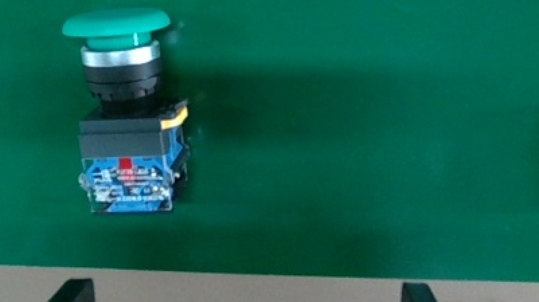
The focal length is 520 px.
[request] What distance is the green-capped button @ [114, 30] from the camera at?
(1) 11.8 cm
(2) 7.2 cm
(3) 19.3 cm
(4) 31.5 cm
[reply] (3) 19.3 cm
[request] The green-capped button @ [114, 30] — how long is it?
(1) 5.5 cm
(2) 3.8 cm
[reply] (2) 3.8 cm
